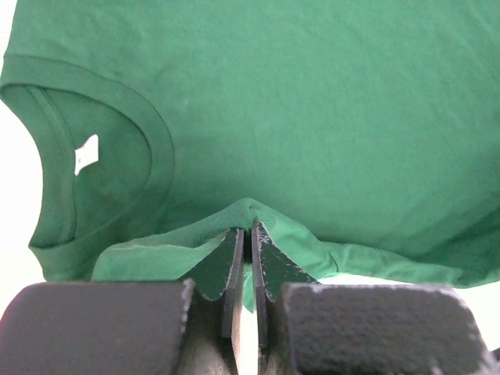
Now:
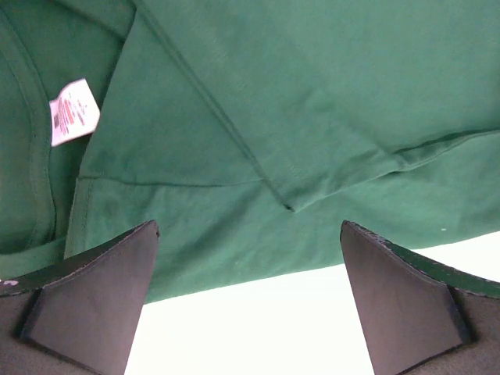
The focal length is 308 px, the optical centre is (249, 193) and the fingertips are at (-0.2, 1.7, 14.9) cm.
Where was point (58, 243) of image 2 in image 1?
[76, 241]
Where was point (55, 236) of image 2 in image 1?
[74, 237]
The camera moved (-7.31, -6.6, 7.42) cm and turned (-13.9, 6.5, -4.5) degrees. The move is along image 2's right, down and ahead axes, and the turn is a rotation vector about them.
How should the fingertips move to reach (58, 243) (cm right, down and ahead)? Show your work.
Same point in image 1: (76, 241)
Lens distortion: small
Without the rotation = (76, 241) rotated by (13.9, -6.5, 4.5) degrees = (27, 150)
Shift in y = 150 - 243 = -93 px
Pixels from centre = 150 - 193 = -43 px
Depth = (focal length × move down - pixels from centre × move ahead) / shift = (308 × (-6.6) - (-43) × 7.42) / (-93) = (-2032.8 - (-319.06)) / (-93) = -1713.74 / (-93) = 18.4 cm
Right of the camera = (x - centre x) × depth / focal length = (58 - 249) × 18.4 / 308 = -11.4 cm
Down from the camera = (y - centre y) × depth / focal length = (243 - 193) × 18.4 / 308 = 3.0 cm
Offset = (right, down, depth) - fingertips = (-11.4, 3.0, 18.4) - (-0.2, 1.7, 14.9) = (-11.2, 1.3, 3.5) cm
Between the fingers? no
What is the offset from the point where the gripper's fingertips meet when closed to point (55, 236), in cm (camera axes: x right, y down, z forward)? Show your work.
Same point in image 1: (74, 237)
Lens distortion: small
Without the rotation = (74, 237) rotated by (13.9, -6.5, 4.5) degrees = (24, 146)
Shift in y = 146 - 236 = -90 px
Pixels from centre = 146 - 193 = -47 px
Depth = (focal length × move down - pixels from centre × move ahead) / shift = (308 × (-6.6) - (-47) × 7.42) / (-90) = (-2032.8 - (-348.74)) / (-90) = -1684.06 / (-90) = 18.7 cm
Right of the camera = (x - centre x) × depth / focal length = (55 - 249) × 18.7 / 308 = -11.8 cm
Down from the camera = (y - centre y) × depth / focal length = (236 - 193) × 18.7 / 308 = 2.6 cm
Offset = (right, down, depth) - fingertips = (-11.8, 2.6, 18.7) - (-0.2, 1.7, 14.9) = (-11.6, 0.9, 3.8) cm
Between the fingers? no
